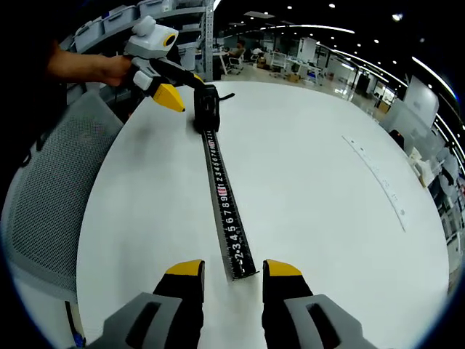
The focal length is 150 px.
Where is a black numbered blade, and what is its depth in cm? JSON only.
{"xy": [231, 234], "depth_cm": 15.5}
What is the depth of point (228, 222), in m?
0.164
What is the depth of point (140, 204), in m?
0.178
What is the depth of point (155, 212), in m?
0.174
